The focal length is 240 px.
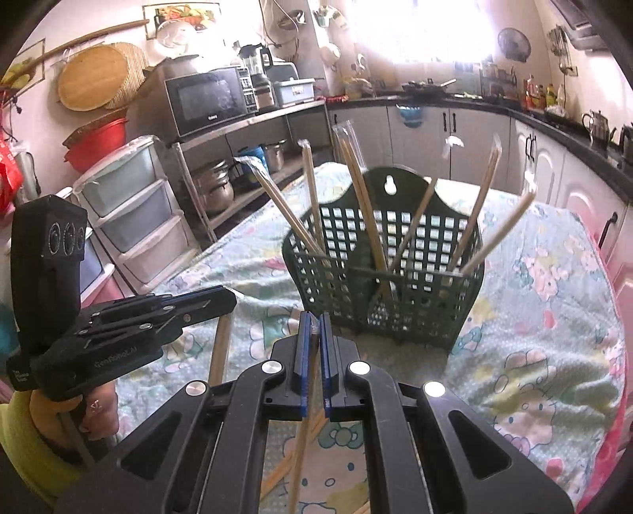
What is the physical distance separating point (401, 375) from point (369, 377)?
0.17 metres

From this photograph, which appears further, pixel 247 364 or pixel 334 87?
pixel 334 87

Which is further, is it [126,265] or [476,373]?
[126,265]

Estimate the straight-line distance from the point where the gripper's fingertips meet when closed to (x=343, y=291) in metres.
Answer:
0.11

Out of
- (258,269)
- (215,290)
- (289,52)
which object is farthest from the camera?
(289,52)

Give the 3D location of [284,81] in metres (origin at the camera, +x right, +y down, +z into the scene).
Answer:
(-0.178, -1.074, 1.163)

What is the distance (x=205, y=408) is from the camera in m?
0.06

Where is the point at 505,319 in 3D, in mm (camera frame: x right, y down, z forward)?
(232, 72, 220)

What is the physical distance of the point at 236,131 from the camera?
135.8 cm

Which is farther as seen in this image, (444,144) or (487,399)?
(444,144)

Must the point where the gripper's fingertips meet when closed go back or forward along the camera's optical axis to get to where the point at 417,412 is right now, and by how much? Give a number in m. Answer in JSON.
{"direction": "back", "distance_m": 0.066}

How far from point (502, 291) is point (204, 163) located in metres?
1.44

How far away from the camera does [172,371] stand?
256 mm

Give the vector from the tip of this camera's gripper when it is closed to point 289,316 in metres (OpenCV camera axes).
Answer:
(-0.032, 0.035, 0.175)

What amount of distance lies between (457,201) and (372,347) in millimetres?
385

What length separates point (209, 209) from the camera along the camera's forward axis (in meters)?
0.95

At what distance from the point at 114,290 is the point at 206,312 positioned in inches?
32.74

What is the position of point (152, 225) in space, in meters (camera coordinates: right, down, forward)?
(-0.616, -0.131, 0.770)

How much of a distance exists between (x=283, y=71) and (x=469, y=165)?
1.40 m

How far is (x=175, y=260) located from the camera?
0.88m

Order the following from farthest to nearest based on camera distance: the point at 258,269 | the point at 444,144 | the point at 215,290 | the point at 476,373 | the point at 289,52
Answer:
the point at 289,52 → the point at 444,144 → the point at 258,269 → the point at 476,373 → the point at 215,290

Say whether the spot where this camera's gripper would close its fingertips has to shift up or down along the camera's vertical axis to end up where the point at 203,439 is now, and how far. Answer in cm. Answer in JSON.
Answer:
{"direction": "down", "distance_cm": 1.8}

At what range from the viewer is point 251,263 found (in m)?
0.41

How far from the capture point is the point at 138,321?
0.10m

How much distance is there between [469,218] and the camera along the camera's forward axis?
0.19 m

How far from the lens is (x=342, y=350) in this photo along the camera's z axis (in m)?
0.09

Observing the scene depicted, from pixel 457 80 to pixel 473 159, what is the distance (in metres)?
0.77
